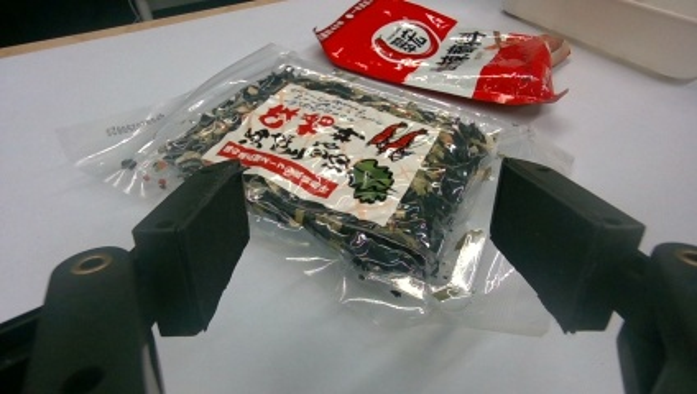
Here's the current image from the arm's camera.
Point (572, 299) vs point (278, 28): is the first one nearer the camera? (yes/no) yes
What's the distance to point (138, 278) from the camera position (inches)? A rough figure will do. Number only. 3
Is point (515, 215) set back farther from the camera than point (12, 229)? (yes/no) no
